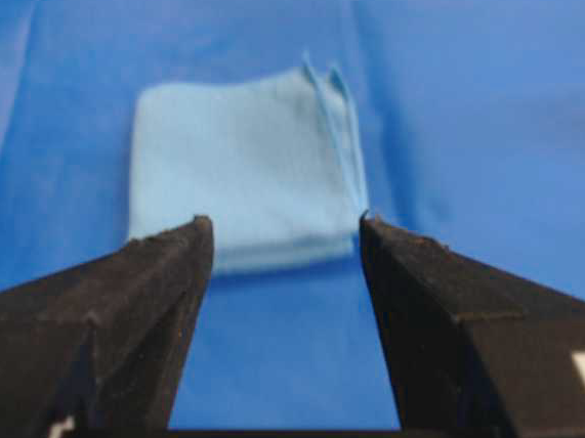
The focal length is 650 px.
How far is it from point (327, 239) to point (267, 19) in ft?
0.708

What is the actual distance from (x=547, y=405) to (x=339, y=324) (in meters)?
0.275

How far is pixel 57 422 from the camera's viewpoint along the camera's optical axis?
86mm

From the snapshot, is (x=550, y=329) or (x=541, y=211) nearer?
(x=550, y=329)

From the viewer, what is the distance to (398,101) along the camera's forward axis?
0.447 m

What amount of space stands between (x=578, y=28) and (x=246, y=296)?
311 millimetres

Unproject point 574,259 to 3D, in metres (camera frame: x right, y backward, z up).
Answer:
(0.155, -0.362, -0.022)

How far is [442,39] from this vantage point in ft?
1.566

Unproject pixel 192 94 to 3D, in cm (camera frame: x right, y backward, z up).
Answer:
(-7.0, -45.2, 8.7)

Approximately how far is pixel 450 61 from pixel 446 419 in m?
0.394

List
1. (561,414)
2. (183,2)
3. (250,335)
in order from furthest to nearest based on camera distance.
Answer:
(183,2)
(250,335)
(561,414)

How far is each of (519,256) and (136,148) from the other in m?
0.248

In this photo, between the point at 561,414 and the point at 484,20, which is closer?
the point at 561,414

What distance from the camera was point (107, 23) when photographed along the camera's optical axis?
51.5 cm

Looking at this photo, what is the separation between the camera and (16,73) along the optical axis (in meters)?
0.491

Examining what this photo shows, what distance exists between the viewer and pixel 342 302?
0.362m

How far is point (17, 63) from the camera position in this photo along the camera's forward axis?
49.7 cm

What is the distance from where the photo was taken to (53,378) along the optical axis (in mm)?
89

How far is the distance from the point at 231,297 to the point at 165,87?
172 mm

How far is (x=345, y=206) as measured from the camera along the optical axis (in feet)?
1.261

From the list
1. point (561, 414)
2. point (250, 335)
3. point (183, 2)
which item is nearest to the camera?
point (561, 414)

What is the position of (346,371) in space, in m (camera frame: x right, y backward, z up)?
(0.028, -0.339, -0.079)

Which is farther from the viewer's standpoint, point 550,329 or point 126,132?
point 126,132
